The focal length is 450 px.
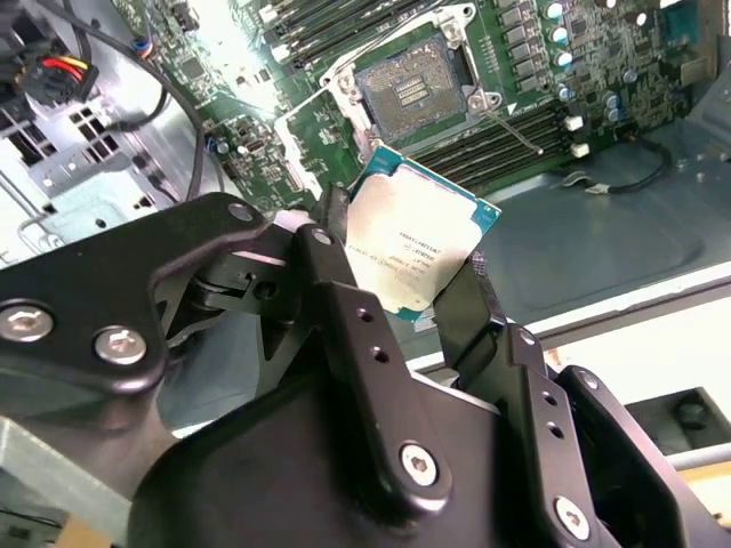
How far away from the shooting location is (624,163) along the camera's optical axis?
29.0 centimetres

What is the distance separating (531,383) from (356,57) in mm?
242

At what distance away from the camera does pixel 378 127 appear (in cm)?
30.3

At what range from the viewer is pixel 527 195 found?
31.7 centimetres

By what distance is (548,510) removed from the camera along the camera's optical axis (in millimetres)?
67

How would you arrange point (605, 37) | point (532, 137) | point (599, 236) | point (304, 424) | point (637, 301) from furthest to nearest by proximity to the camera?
point (532, 137) → point (605, 37) → point (599, 236) → point (637, 301) → point (304, 424)

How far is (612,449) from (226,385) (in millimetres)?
236

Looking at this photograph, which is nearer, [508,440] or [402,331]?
[508,440]

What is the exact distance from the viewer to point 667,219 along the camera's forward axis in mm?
237

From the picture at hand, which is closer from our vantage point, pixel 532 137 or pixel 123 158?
pixel 123 158

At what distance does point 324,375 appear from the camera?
77mm

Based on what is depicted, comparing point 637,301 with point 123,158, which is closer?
point 637,301

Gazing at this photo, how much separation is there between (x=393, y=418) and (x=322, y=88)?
0.815ft

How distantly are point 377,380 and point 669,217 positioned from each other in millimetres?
234

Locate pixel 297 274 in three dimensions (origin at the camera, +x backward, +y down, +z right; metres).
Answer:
(-0.107, 0.001, -0.016)

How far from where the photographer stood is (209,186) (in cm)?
34.9

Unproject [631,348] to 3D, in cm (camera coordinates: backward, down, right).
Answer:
(-44.4, 7.7, 26.5)

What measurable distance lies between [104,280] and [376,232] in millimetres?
86

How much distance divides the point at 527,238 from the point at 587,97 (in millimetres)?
103

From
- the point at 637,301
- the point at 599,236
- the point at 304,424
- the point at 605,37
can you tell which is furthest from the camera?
the point at 605,37

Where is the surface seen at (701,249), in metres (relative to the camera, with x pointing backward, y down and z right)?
(-0.211, -0.010, 0.159)

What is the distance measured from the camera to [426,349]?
8.96 inches

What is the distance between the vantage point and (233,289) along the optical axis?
10.6cm
